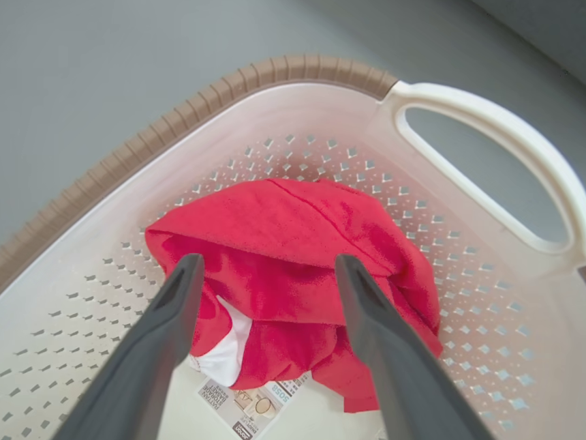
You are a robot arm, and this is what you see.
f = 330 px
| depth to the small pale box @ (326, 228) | no small pale box in this image |
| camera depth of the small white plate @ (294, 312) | not in view |
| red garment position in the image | (290, 280) |
